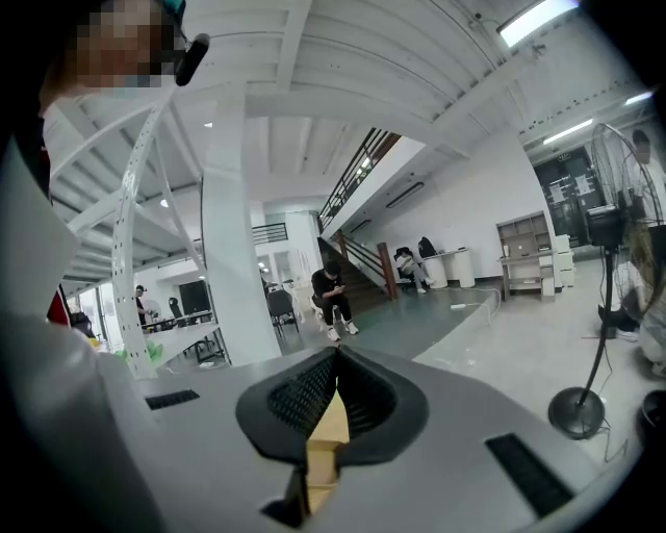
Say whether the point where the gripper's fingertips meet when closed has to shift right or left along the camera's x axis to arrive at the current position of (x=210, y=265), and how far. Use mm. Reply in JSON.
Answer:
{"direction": "left", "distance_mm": 602}

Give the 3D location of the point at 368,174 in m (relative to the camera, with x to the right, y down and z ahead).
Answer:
(0.813, -2.164, 3.345)

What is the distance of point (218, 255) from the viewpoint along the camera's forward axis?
0.673 m

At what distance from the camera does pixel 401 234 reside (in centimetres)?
444.8

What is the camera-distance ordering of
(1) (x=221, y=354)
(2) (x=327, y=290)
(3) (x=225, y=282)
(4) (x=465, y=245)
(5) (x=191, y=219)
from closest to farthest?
(3) (x=225, y=282)
(2) (x=327, y=290)
(1) (x=221, y=354)
(4) (x=465, y=245)
(5) (x=191, y=219)

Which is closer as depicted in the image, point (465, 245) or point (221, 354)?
point (221, 354)

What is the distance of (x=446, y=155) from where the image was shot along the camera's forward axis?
2.500 m

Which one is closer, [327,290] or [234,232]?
[234,232]

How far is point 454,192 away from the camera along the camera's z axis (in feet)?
9.141

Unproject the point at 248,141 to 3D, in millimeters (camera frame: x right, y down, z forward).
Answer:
(-2560, -3734, 3600)

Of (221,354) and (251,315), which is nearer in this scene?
(251,315)

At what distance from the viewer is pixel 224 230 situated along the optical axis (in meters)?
0.690

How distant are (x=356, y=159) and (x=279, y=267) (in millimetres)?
4568

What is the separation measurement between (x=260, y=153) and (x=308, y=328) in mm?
5397

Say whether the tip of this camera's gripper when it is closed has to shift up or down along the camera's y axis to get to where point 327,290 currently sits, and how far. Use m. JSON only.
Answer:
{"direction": "down", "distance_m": 0.302}

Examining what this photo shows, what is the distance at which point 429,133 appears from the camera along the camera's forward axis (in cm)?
170.6

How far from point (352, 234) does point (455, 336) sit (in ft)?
16.948

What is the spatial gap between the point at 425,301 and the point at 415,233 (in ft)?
6.626

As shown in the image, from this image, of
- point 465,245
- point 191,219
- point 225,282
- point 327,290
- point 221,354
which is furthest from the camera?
point 191,219

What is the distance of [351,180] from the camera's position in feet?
14.576

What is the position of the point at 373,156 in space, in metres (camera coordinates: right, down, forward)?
(0.953, -2.699, 3.352)

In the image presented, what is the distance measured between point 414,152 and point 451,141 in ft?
2.325

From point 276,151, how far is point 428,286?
6.117 meters

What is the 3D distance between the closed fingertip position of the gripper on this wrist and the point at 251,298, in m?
0.724

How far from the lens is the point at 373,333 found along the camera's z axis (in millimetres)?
2108

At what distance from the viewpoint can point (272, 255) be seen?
224.98 inches

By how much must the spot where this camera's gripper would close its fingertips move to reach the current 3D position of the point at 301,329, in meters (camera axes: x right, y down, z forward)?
(-0.668, 1.238, 2.951)
